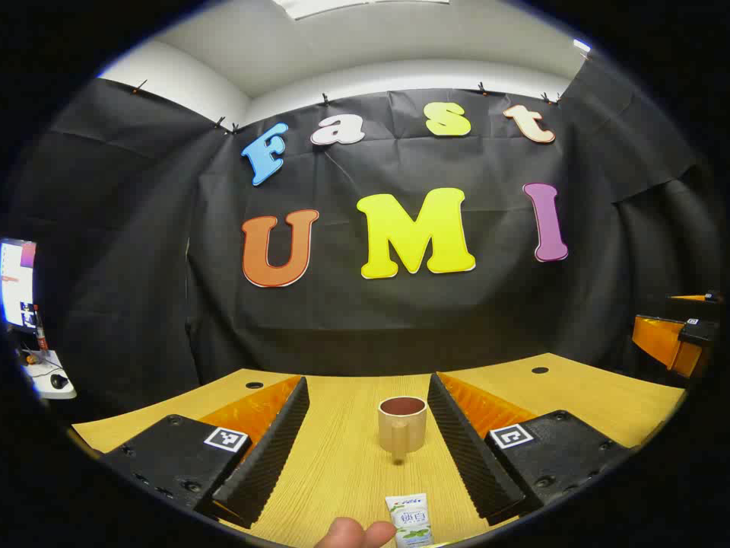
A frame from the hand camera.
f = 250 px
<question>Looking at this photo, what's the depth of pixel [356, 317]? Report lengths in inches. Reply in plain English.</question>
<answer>That's 27.1 inches.</answer>
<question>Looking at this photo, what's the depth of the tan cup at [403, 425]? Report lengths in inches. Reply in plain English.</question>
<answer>That's 9.4 inches.</answer>
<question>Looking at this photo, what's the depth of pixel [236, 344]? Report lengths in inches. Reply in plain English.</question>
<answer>That's 28.3 inches.</answer>
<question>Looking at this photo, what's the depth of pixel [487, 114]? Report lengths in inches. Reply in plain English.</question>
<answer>That's 29.0 inches.</answer>
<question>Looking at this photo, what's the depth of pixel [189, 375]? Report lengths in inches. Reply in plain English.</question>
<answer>That's 24.9 inches.</answer>
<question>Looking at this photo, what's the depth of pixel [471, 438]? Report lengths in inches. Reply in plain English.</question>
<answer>That's 2.5 inches.</answer>
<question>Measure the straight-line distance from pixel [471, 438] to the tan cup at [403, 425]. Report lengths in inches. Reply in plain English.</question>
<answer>Looks like 8.9 inches.</answer>
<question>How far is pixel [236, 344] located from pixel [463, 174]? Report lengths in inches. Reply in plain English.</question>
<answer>39.7 inches or so.</answer>
